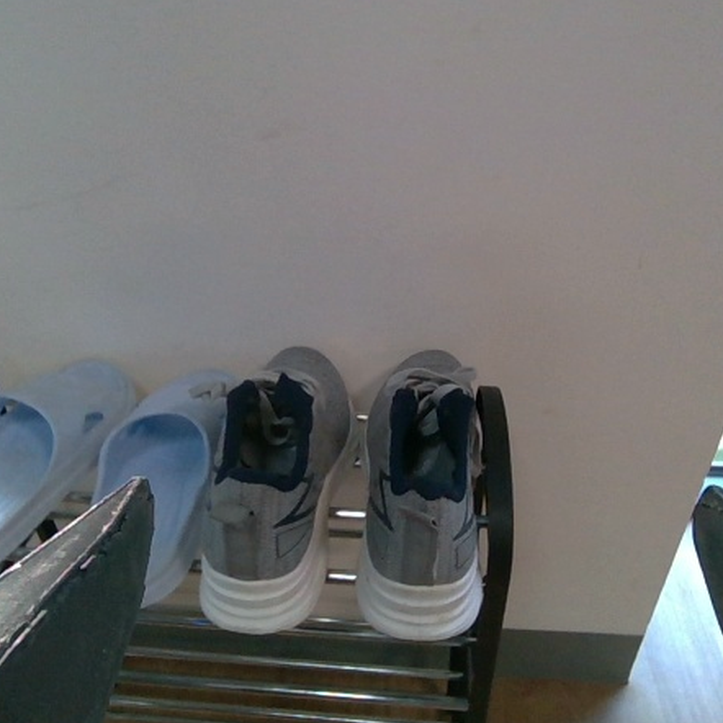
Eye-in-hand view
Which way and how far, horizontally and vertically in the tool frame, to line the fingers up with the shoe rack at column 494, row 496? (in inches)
Right 2.9in and down 9.2in

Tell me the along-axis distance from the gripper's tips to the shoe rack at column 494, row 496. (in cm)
About 26.0cm

